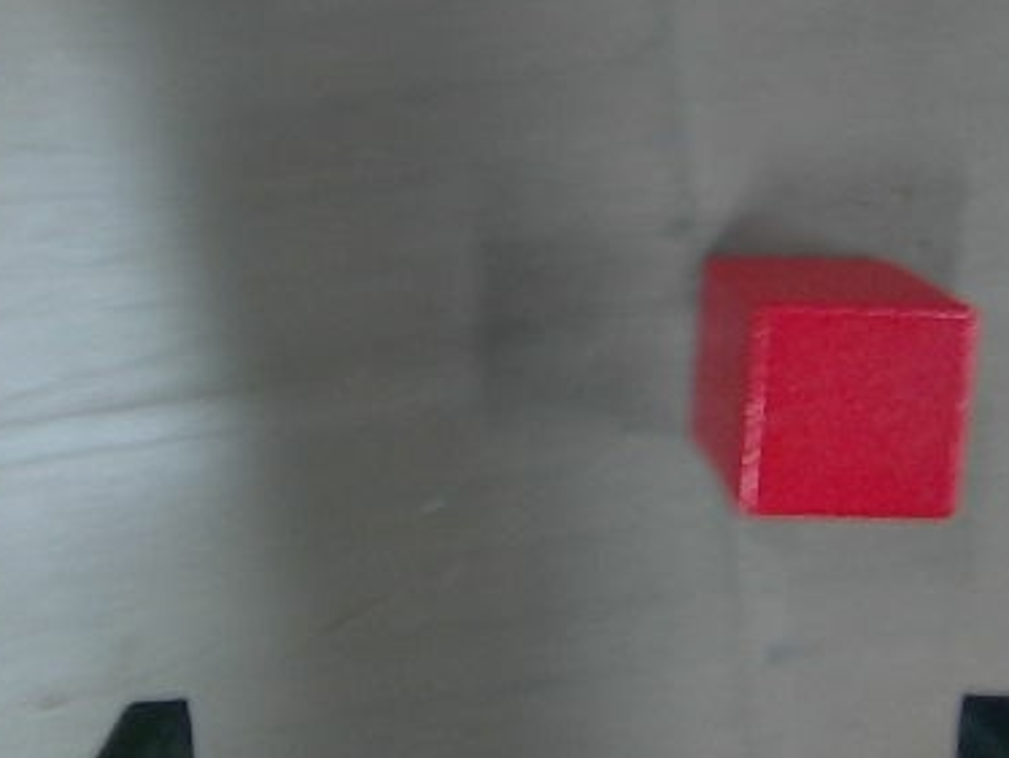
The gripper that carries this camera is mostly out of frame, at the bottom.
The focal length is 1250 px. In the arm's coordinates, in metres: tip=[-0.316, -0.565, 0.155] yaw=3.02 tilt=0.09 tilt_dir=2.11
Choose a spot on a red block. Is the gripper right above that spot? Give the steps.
Red block: pixel (832, 362)
Spot straight below the gripper: (503, 378)
Offset right in the picture ≈ 0.070 m
Offset up in the picture ≈ 0.015 m
Picture right, in the arm's axes = (cos(yaw), sin(yaw)) = (cos(3.02), sin(3.02)) = (-0.993, 0.121)
Picture up, in the arm's axes = (-sin(yaw), cos(yaw)) = (-0.121, -0.993)
Move = offset right * picture right + offset up * picture up = 0.070 * (-0.993, 0.121) + 0.015 * (-0.121, -0.993) = (-0.071, -0.006) m
Goal = tip + move = (-0.316, -0.565) + (-0.071, -0.006) = (-0.387, -0.571) m
Distance to move = sqrt((-0.071)^2 + (-0.006)^2) = 0.071 m
Lined up (within 0.02 m)? 0.071 >= 0.02, so no
